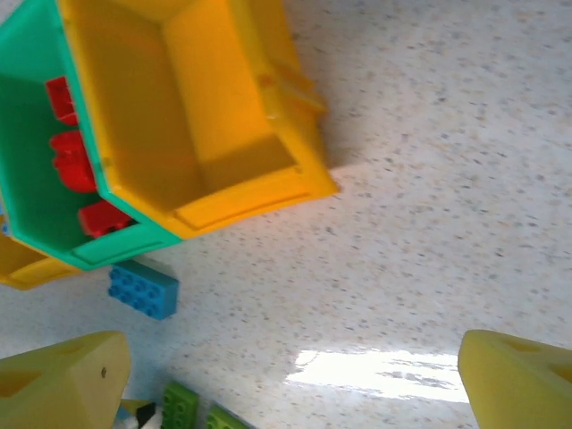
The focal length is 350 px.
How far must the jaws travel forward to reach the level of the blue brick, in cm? 16.8
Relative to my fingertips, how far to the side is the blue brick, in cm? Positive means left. 12.3
